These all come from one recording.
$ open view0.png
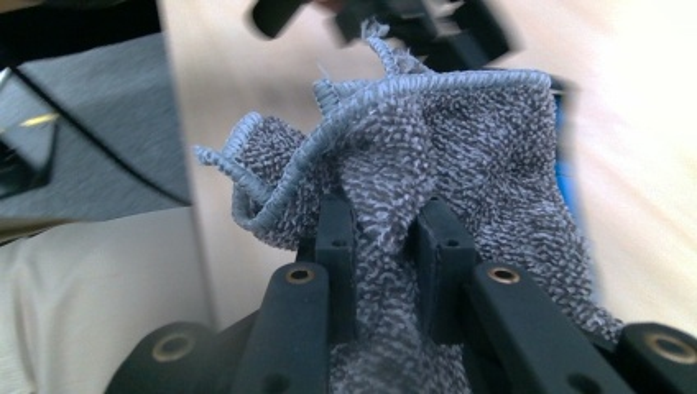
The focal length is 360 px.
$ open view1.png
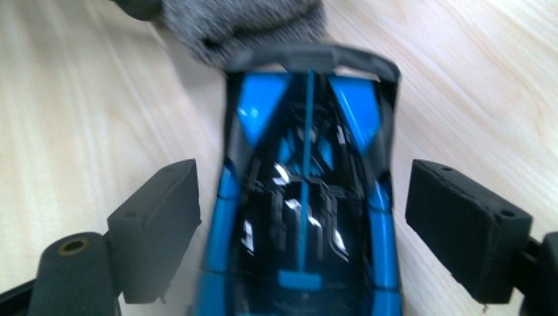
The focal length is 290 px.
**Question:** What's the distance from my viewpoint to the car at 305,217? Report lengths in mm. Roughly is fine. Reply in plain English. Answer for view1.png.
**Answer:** Depth: 82 mm.

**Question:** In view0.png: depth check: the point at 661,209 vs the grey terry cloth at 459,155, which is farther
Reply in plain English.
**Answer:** The point at 661,209 is the farther one.

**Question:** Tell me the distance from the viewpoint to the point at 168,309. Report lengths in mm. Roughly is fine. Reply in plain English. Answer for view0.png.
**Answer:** 227 mm.

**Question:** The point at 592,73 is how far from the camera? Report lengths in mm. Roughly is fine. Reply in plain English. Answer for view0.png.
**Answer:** Depth: 250 mm.

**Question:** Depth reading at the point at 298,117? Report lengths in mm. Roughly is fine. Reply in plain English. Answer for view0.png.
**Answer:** About 242 mm.

